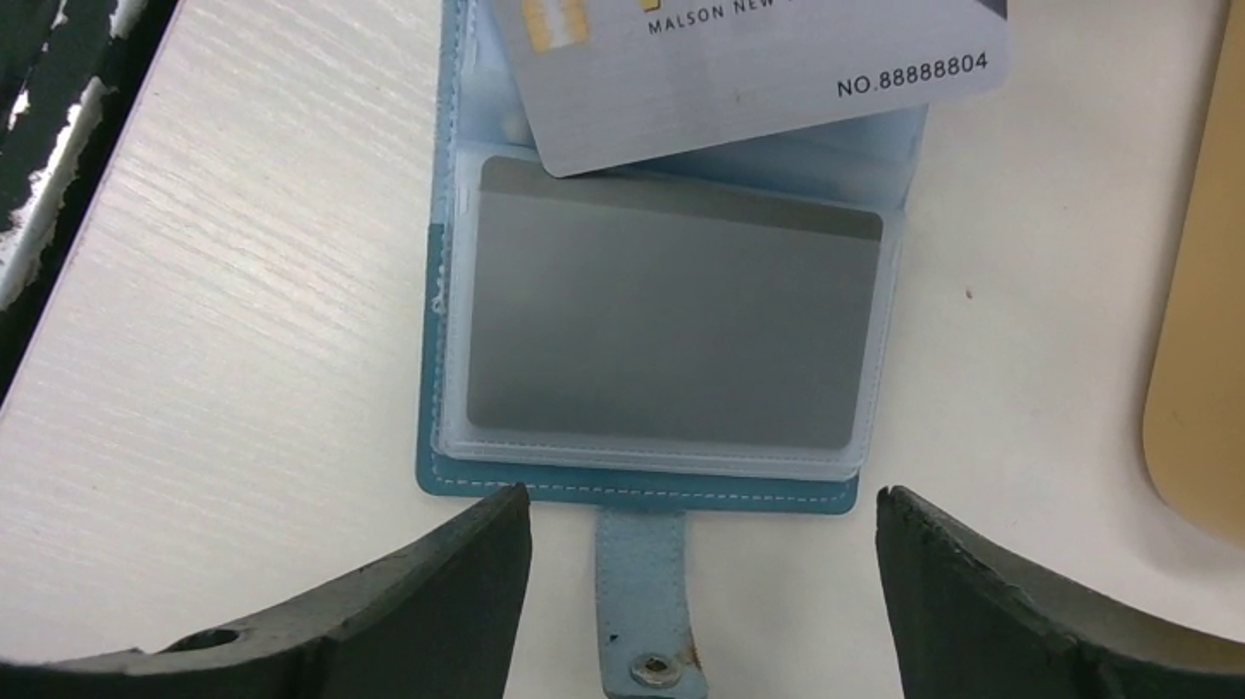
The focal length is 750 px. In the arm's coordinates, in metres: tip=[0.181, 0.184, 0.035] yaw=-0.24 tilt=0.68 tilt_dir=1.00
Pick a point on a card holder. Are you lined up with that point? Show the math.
Card holder: at (651, 577)
Spot straight below the gripper: (681, 471)
Gap right in the image ≈ -0.007 m
Gap up in the image ≈ -0.025 m
Image right, in the arm's axes = (cos(yaw), sin(yaw)) = (cos(-0.24), sin(-0.24)) = (0.971, -0.238)
Image up, in the arm's axes = (-sin(yaw), cos(yaw)) = (0.238, 0.971)
Move = gap right × image right + gap up × image up = -0.007 × (0.971, -0.238) + (-0.025) × (0.238, 0.971) = (-0.013, -0.023) m
Target = tip + move = (0.181, 0.184) + (-0.013, -0.023) = (0.168, 0.161) m
Distance to move = √((-0.013)² + (-0.023)²) = 0.026 m
Lined up (within 0.02 m)? 0.026 ≥ 0.02, so no
